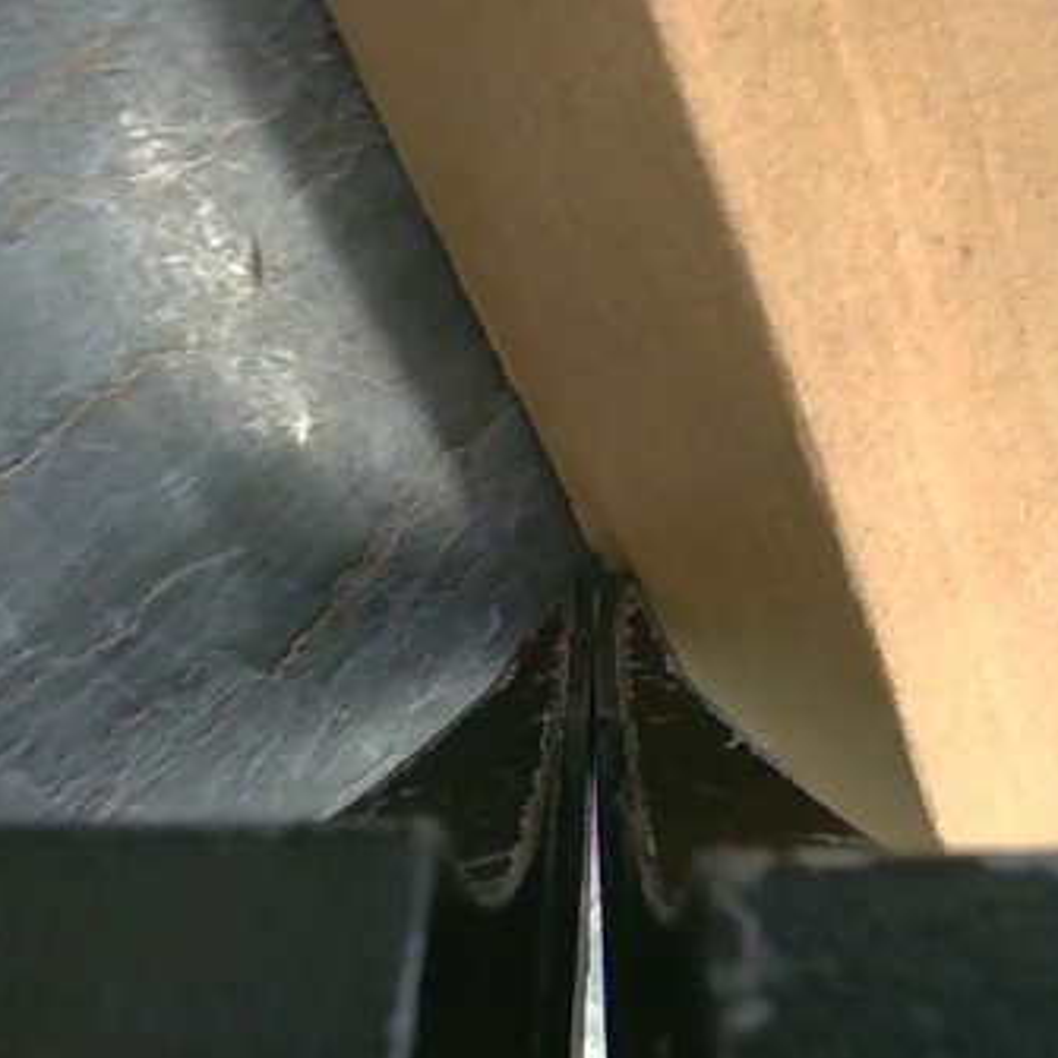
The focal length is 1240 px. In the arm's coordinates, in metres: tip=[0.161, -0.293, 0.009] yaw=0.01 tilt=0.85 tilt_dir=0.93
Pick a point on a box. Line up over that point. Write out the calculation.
Box: at (907, 165)
Where the gripper would land: (590, 616)
Gap right in the image ~ -0.003 m
Gap up in the image ~ 0.053 m
Image right, in the arm's axes = (cos(yaw), sin(yaw)) = (cos(0.01), sin(0.01)) = (1.000, 0.010)
Image up, in the arm's axes = (-sin(yaw), cos(yaw)) = (-0.010, 1.000)
Move = gap right * image right + gap up * image up = -0.003 * (1.000, 0.010) + 0.053 * (-0.010, 1.000) = (-0.004, 0.053) m
New position = tip + move = (0.161, -0.293) + (-0.004, 0.053) = (0.157, -0.240) m
Distance to move = sqrt((-0.004)**2 + 0.053**2) = 0.053 m
Already lined up (within 0.02 m)? 0.053 >= 0.02, so no
